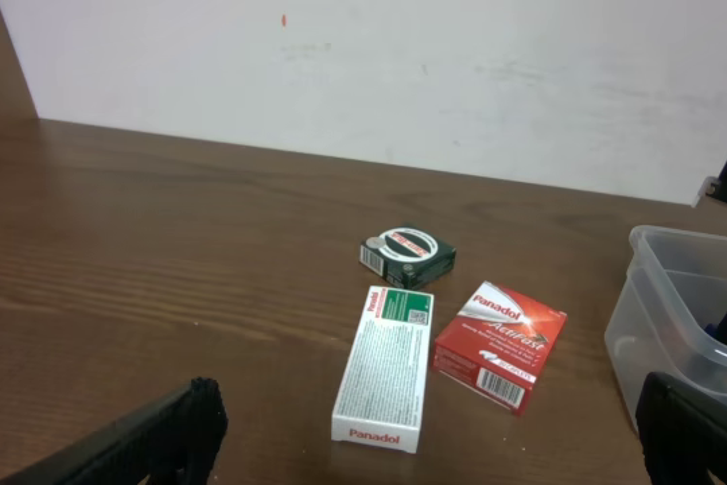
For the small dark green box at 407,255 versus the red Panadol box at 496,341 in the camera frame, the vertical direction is up.
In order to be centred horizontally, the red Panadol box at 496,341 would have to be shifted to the left.
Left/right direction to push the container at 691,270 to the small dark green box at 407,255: left.
